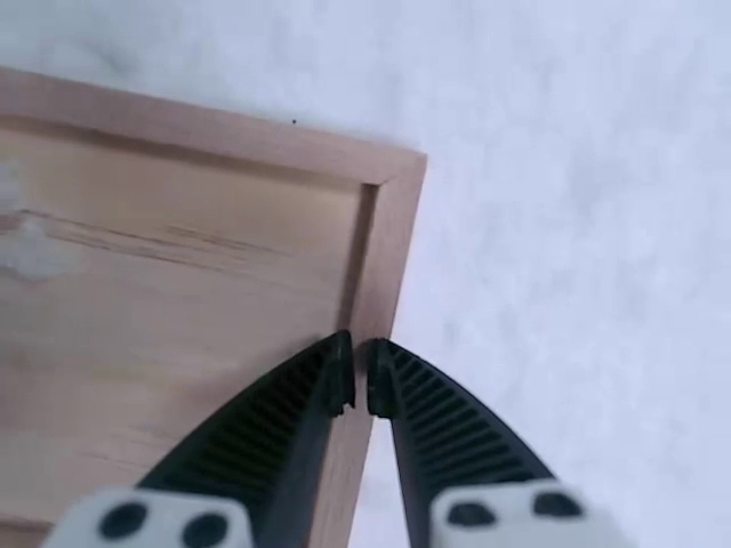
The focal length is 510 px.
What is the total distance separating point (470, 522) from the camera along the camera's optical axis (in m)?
0.07

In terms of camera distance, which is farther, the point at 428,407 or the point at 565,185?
the point at 565,185

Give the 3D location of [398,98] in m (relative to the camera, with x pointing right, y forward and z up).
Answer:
(0.005, 0.131, 0.045)

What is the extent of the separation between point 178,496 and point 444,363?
8.3 cm

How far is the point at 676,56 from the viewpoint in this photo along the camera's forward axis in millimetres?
135

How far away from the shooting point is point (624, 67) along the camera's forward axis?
0.13 meters

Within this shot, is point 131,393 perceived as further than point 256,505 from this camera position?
Yes

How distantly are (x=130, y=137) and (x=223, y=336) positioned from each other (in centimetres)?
5.6

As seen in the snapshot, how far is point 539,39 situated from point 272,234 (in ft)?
0.28

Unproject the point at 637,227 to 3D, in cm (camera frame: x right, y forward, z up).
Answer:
(7.0, 14.2, 1.3)

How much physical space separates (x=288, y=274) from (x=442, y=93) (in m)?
0.06

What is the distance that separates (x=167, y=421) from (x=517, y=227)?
0.364ft

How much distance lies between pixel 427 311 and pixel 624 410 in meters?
0.07

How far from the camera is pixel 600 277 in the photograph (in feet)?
0.47

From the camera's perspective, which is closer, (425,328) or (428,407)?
(428,407)

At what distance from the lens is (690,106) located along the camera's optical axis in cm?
13.7

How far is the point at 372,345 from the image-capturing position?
0.14 metres

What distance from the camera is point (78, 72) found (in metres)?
0.12

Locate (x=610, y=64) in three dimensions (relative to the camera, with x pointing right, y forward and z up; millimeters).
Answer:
(60, 134, 54)

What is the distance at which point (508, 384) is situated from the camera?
14.7cm

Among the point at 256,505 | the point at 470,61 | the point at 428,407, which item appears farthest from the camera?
the point at 470,61

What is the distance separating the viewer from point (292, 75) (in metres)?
0.13

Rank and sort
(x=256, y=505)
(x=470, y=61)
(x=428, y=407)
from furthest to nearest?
(x=470, y=61) > (x=428, y=407) > (x=256, y=505)
